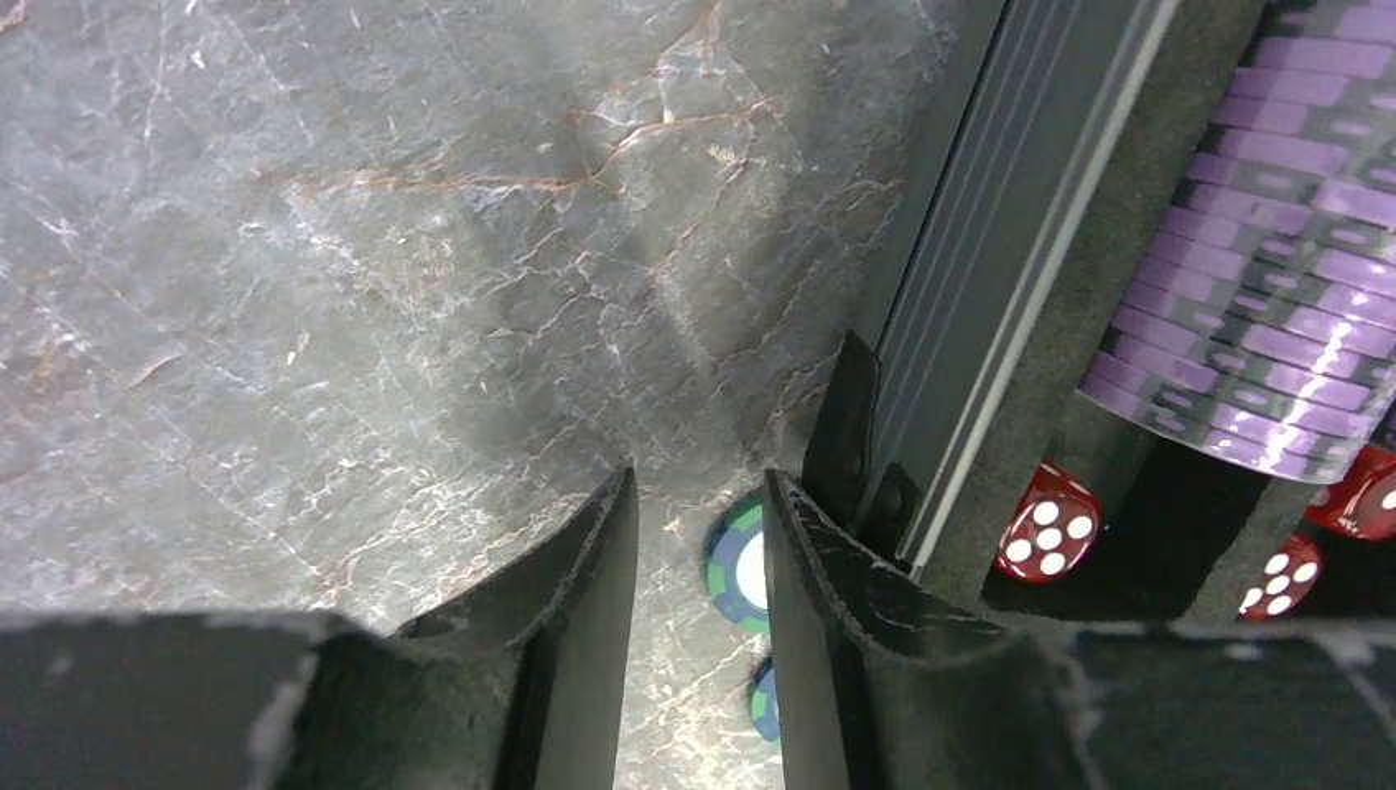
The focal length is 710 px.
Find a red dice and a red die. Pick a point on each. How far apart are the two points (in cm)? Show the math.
Red dice: at (1281, 588), depth ≈ 12.8 cm
Red die: at (1054, 527), depth ≈ 11.5 cm
Difference across the image ≈ 5.0 cm
Depth difference = 12.8 − 11.5 = 1.3 cm
Total distance = √(difference across the image² + depth difference²) = √(5.0² + 1.3²) = 5.2 cm
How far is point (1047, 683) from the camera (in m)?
0.033
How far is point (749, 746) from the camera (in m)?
0.191
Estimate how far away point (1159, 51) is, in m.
0.081
